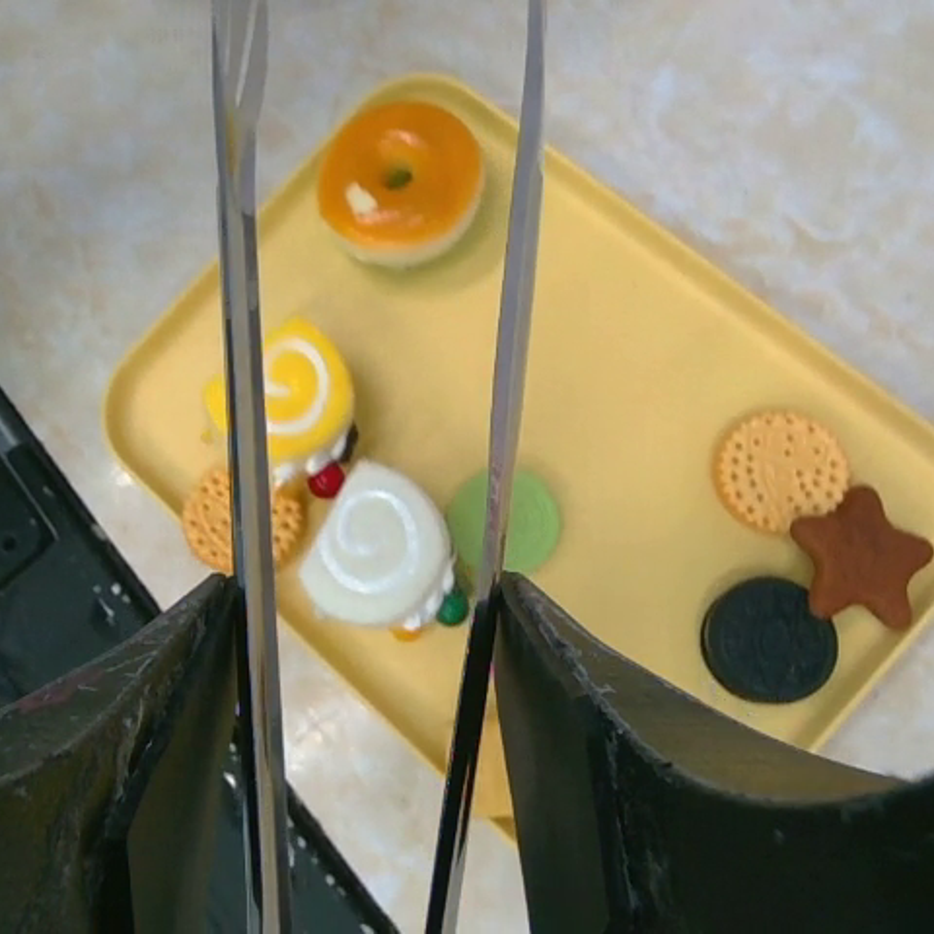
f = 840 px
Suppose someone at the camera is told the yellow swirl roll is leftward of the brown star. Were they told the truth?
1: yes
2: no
1
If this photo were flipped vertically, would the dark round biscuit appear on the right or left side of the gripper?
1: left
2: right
2
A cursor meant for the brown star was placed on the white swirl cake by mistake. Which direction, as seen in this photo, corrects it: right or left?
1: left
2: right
2
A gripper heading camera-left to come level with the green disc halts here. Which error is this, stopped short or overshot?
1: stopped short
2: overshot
2
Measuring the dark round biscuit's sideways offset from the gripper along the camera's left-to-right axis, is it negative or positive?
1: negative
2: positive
2
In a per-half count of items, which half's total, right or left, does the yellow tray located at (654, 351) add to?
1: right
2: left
1
